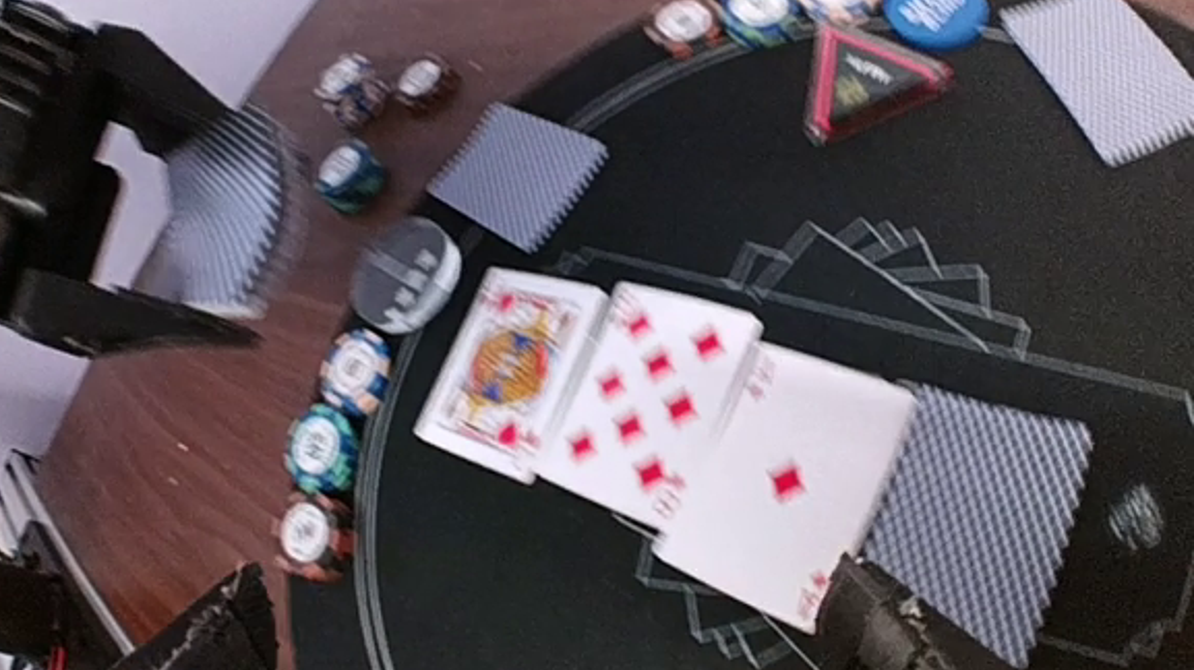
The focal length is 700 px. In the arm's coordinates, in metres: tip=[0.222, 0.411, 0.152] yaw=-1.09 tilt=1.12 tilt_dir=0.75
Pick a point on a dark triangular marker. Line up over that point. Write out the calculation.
Dark triangular marker: pixel (870, 79)
Where the gripper would land: (761, 639)
Offset right in the image ≈ 0.088 m
Offset up in the image ≈ 0.207 m
Image right, in the arm's axes = (cos(yaw), sin(yaw)) = (cos(-1.09), sin(-1.09)) = (0.462, -0.887)
Image up, in the arm's axes = (-sin(yaw), cos(yaw)) = (0.887, 0.462)
Move = offset right * image right + offset up * image up = 0.088 * (0.462, -0.887) + 0.207 * (0.887, 0.462) = (0.224, 0.018) m
New position = tip + move = (0.222, 0.411) + (0.224, 0.018) = (0.446, 0.429) m
Length of the move = sqrt(0.224^2 + 0.018^2) = 0.225 m
Lined up before moving (within 0.02 m)? 0.225 >= 0.02, so no
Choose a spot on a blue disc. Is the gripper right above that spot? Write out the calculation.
Blue disc: pixel (938, 9)
Where the gripper would land: (761, 639)
Offset right in the image ≈ 0.134 m
Offset up in the image ≈ 0.238 m
Image right, in the arm's axes = (cos(yaw), sin(yaw)) = (cos(-1.09), sin(-1.09)) = (0.462, -0.887)
Image up, in the arm's axes = (-sin(yaw), cos(yaw)) = (0.887, 0.462)
Move = offset right * image right + offset up * image up = 0.134 * (0.462, -0.887) + 0.238 * (0.887, 0.462) = (0.273, -0.009) m
New position = tip + move = (0.222, 0.411) + (0.273, -0.009) = (0.495, 0.402) m
Length of the move = sqrt(0.273^2 + (-0.009)^2) = 0.273 m
Lined up (within 0.02 m)? 0.273 >= 0.02, so no
